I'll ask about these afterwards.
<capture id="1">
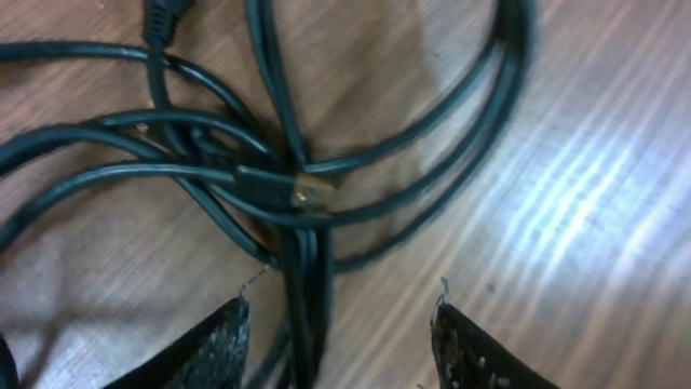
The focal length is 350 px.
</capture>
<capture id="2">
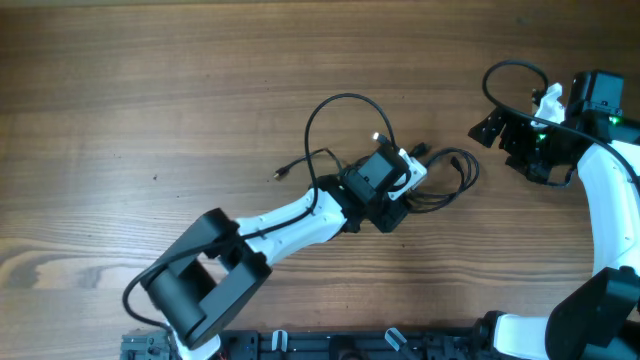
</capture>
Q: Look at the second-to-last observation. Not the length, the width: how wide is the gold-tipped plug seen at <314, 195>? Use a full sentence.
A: The gold-tipped plug seen at <314, 195> is approximately 0.5 inches in width.
